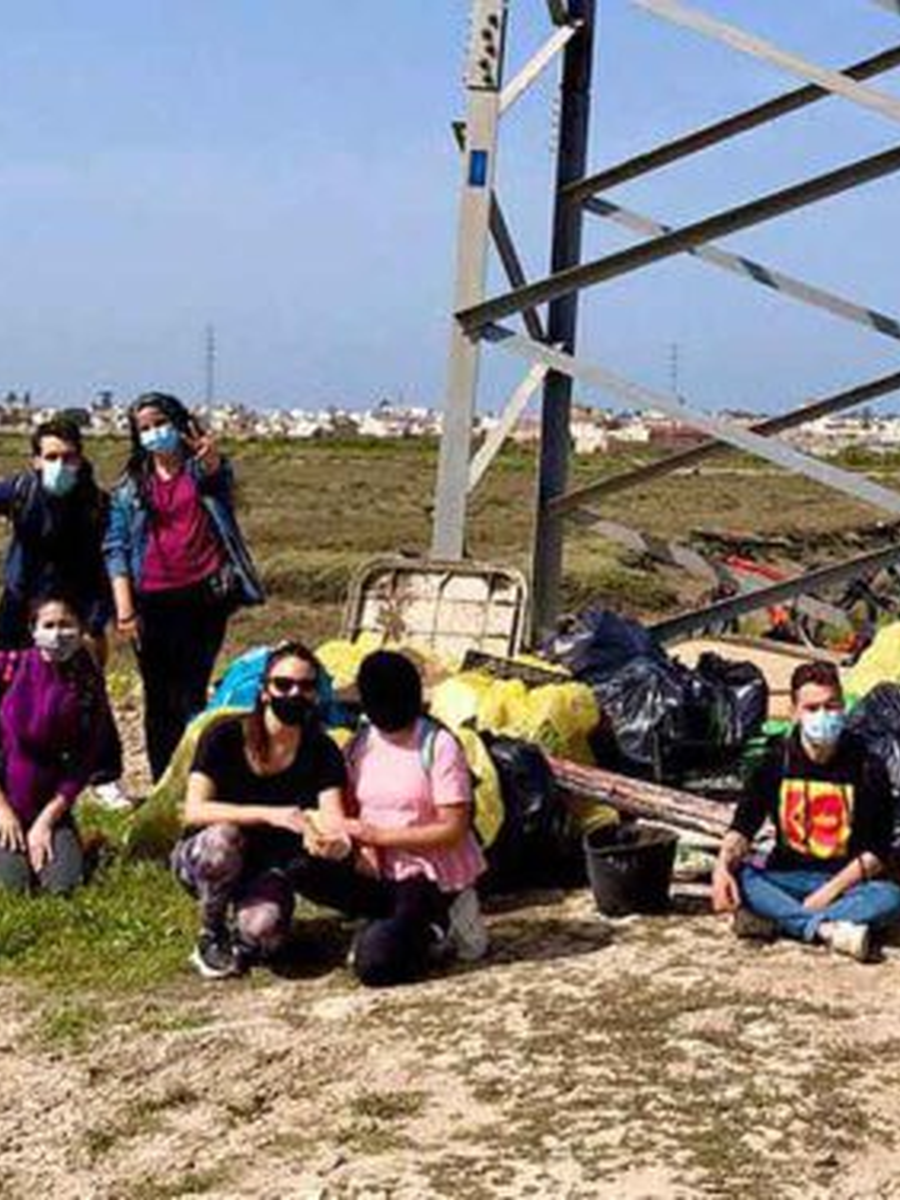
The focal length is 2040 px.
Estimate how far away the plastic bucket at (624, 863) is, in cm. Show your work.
Edges: (629, 820), (629, 916)
Physical size ≈ 29.8 cm
Size in the image = 916 − 820 = 96 px
Distance from the camera = focal length × physical size / size in the image = 2040 × 29.8 / 96 = 633.2 cm
